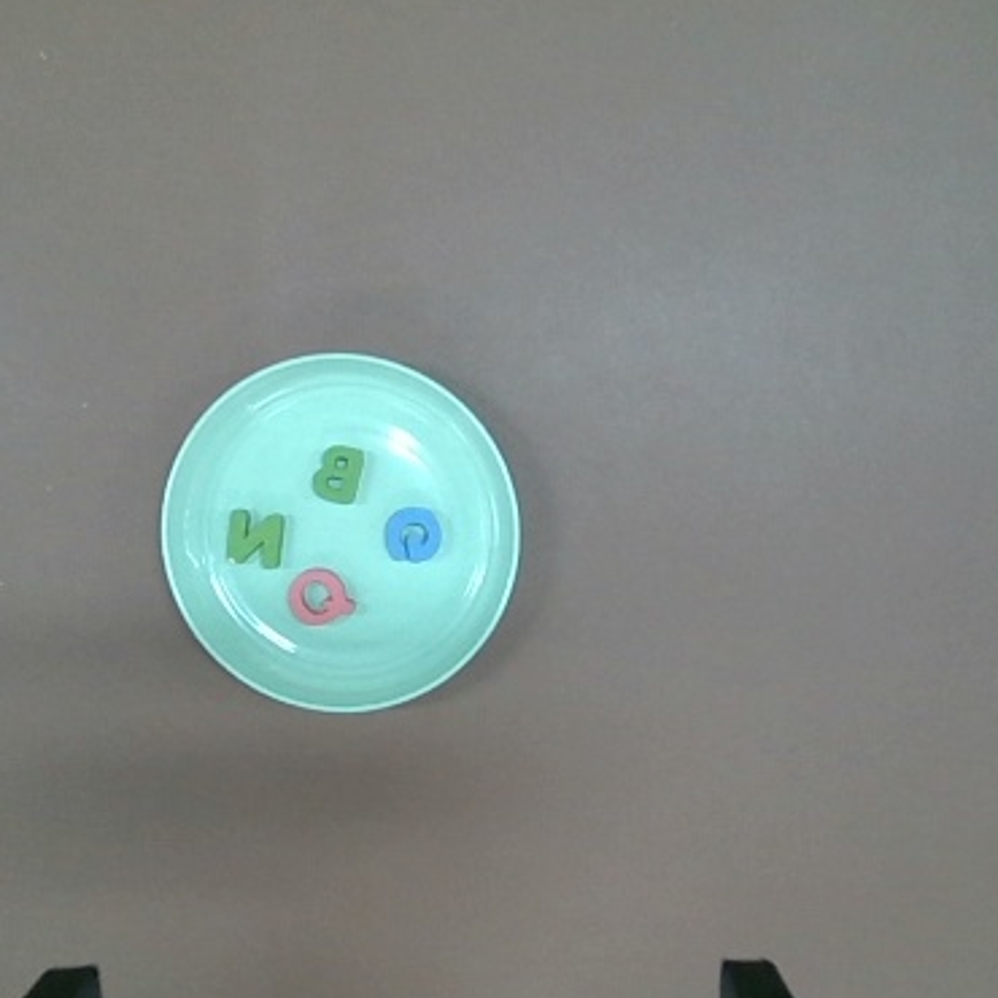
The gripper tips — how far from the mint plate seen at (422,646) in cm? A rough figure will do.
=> Around 44 centimetres.
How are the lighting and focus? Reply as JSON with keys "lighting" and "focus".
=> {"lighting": "fairly even, with some glare on the plate", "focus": "slightly soft"}
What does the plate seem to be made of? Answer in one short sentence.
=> It seems to be made of glossy plastic or glazed ceramic.
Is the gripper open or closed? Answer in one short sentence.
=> The gripper is open.
